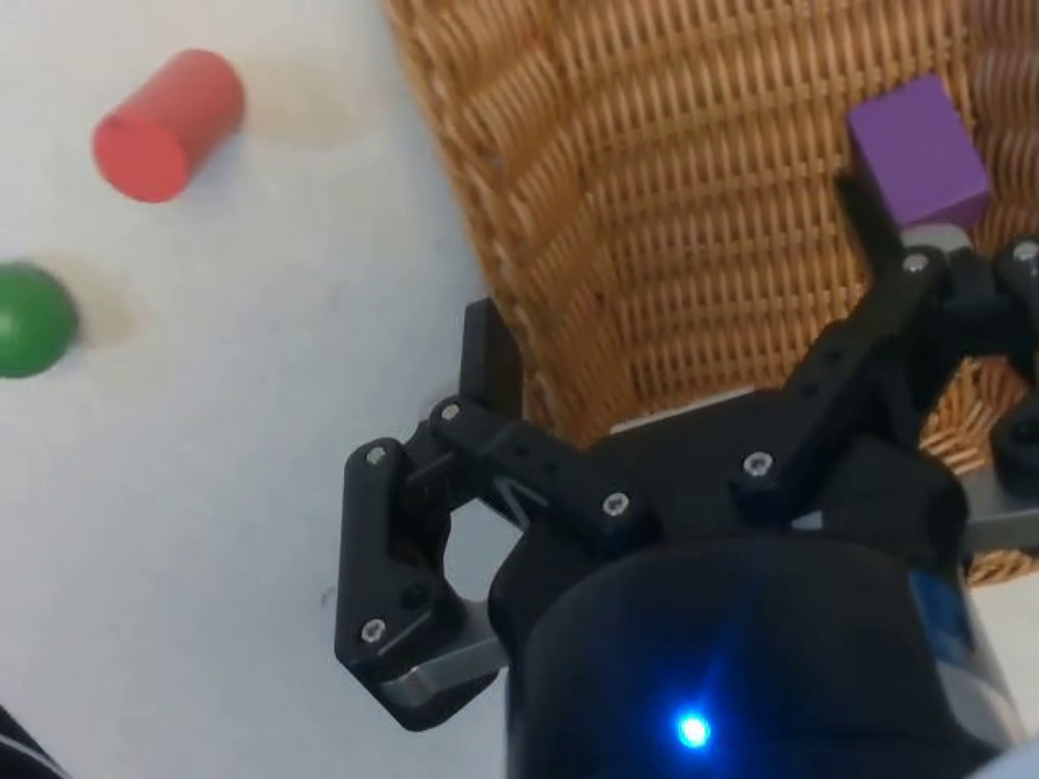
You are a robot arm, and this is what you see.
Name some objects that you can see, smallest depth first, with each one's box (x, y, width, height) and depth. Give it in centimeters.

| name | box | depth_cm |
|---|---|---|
| red cylinder | [94, 50, 151, 153] | 30.1 |
| brown wicker basket | [383, 0, 656, 471] | 34.0 |
| green ball | [0, 263, 78, 115] | 38.4 |

